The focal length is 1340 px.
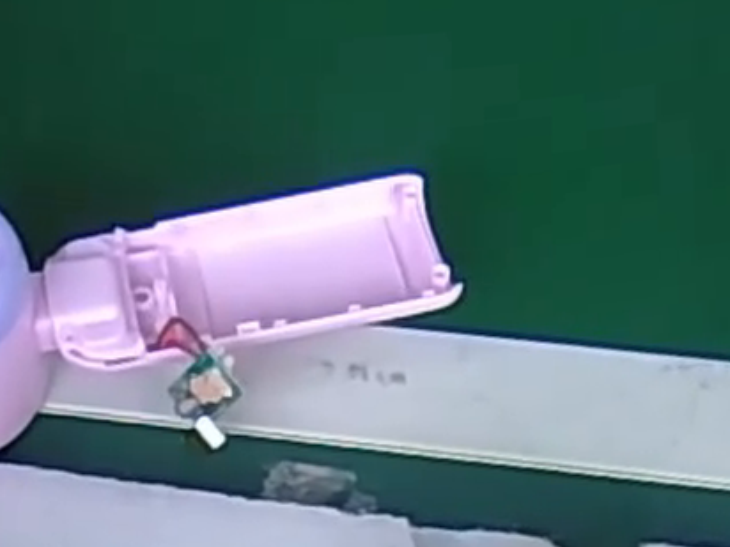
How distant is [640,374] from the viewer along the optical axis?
14.98 inches

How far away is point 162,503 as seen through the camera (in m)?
0.336

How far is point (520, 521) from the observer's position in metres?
0.343

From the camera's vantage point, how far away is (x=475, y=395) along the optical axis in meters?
0.375

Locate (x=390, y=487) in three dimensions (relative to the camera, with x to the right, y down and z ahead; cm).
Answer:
(0.7, 5.6, 35.1)

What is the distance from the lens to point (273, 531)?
0.332 meters

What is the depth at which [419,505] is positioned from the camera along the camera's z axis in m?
0.347

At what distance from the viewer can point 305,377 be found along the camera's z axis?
1.219 ft

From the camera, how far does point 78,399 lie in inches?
14.29

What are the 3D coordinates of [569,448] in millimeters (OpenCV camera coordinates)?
(55, 47, 365)

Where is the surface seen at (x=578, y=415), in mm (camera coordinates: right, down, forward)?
(58, 39, 372)

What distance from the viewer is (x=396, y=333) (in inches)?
15.00

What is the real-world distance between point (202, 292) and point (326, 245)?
3.7 cm

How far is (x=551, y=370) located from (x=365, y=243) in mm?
63

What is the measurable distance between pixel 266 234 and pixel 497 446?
8.6 centimetres

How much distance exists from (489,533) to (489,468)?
0.087 ft

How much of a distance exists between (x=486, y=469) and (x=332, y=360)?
52 mm
